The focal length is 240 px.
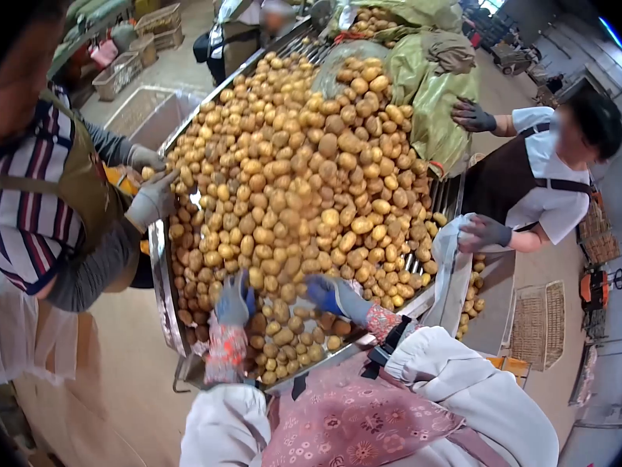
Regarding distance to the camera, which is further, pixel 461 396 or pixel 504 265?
pixel 504 265

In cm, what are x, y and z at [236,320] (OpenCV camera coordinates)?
(-15.4, 17.7, 45.5)

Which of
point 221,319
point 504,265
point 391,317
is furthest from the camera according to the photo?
point 504,265

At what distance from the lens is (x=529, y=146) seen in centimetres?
47.4

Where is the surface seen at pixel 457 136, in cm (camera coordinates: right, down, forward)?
(42.0, -28.9, 55.6)

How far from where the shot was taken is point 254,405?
0.321m

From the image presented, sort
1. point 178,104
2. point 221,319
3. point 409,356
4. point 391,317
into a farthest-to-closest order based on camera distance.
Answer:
1. point 178,104
2. point 221,319
3. point 391,317
4. point 409,356

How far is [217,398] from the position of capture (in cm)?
28.8

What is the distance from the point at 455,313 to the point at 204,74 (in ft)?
8.304

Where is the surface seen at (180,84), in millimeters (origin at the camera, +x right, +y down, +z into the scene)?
(-1270, -1470, 1726)

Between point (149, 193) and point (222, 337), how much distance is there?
330 mm

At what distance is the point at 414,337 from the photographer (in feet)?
1.184

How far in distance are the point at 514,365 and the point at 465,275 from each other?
83.8 cm

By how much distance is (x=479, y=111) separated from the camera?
51.8 cm

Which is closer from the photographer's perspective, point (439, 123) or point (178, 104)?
point (439, 123)

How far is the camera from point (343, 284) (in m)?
0.488

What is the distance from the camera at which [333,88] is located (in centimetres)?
58.3

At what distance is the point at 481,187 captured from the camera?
72.4 cm

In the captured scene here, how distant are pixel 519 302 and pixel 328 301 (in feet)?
4.453

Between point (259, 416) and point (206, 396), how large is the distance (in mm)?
96

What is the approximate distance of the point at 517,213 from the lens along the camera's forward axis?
59.9cm

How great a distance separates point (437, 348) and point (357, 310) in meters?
0.177

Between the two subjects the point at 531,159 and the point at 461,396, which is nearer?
the point at 461,396
